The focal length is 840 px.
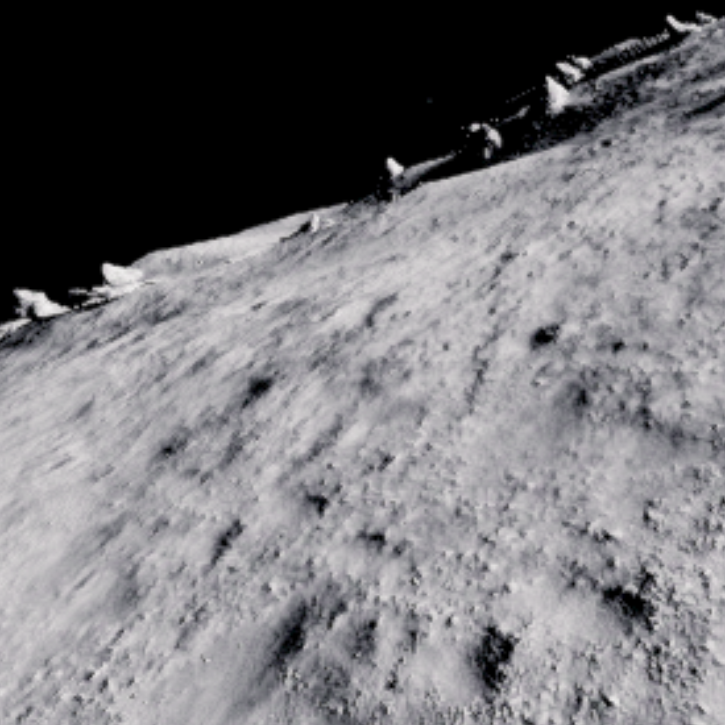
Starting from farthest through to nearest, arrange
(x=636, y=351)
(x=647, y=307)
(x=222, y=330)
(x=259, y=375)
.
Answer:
(x=222, y=330) > (x=259, y=375) > (x=647, y=307) > (x=636, y=351)

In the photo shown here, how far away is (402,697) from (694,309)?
6.55 m

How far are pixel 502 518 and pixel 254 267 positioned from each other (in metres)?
30.7

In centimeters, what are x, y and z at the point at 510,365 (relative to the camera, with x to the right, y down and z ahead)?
(199, 3, 1114)

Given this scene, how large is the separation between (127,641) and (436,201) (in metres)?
27.2

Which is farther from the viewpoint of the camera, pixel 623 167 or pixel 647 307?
pixel 623 167

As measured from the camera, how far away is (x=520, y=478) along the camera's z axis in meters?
8.27

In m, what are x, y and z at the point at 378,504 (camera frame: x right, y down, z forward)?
(0.19, 1.48, 8.88)

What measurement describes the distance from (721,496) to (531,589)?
1724 mm

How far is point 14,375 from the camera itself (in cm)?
3062

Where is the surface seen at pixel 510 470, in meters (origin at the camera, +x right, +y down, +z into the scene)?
(1.51, 1.08, 8.50)

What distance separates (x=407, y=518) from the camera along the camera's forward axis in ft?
27.5

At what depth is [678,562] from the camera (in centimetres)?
622

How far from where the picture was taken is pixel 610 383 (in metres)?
9.40

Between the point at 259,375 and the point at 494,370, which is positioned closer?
the point at 494,370

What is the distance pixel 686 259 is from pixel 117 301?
110 feet

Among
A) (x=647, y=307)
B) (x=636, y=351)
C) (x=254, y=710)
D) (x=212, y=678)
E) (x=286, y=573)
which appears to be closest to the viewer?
(x=254, y=710)

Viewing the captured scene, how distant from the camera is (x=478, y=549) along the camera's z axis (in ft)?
24.3

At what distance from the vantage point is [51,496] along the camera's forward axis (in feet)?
40.9

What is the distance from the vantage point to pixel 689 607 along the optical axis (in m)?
5.77

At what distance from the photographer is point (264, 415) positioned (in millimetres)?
12919

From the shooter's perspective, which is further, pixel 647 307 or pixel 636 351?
pixel 647 307

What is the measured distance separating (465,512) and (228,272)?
1242 inches
